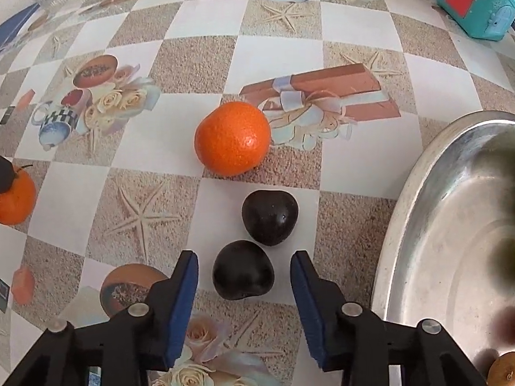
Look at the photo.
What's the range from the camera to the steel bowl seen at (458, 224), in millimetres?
Around 121mm.
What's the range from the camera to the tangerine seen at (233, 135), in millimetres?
Around 124mm.
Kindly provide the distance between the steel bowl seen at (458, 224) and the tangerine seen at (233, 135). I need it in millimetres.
I get 135mm.
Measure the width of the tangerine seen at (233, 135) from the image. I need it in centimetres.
3.8cm
